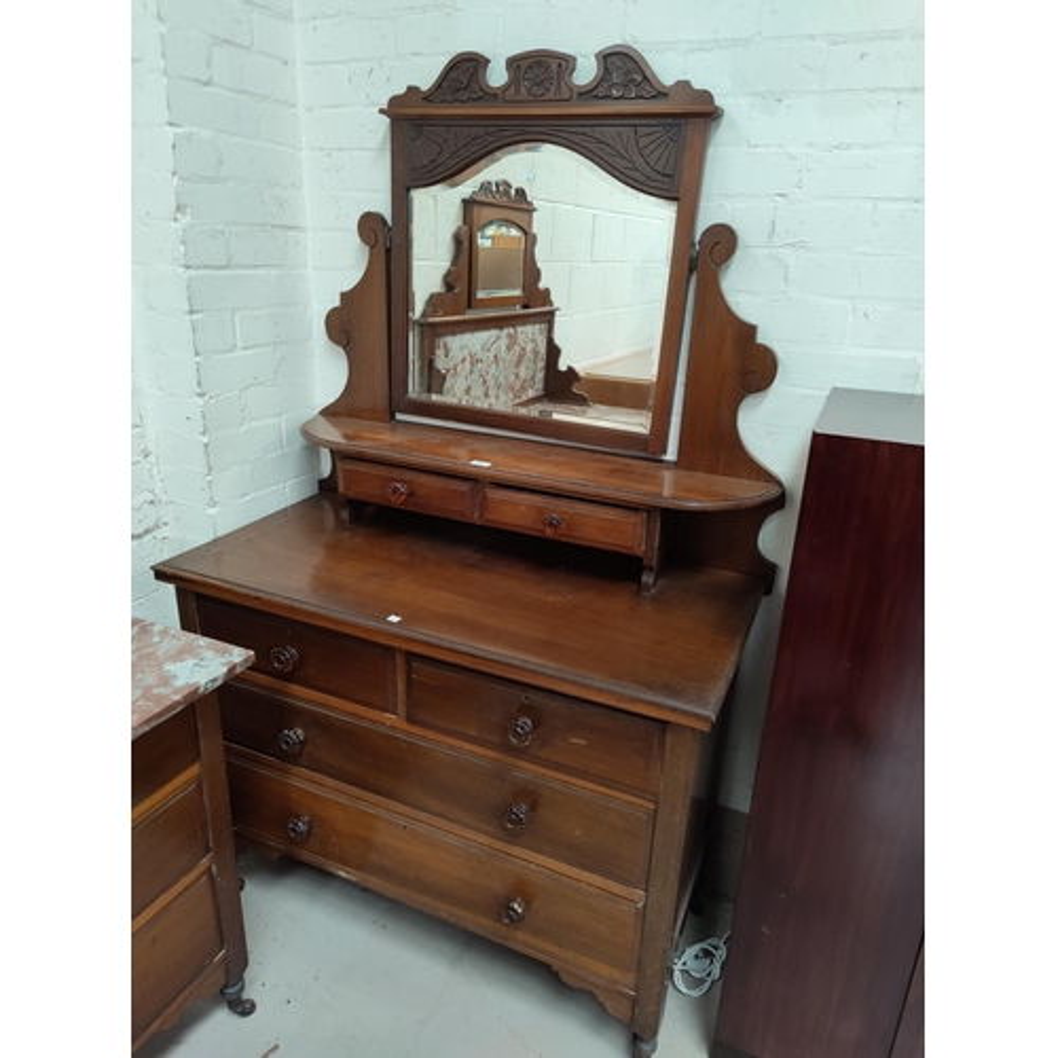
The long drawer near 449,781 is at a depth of 1.86 m.
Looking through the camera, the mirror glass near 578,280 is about 1.97 m away.
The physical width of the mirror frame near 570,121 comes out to 0.57 m.
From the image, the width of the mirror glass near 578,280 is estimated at 0.51 m.
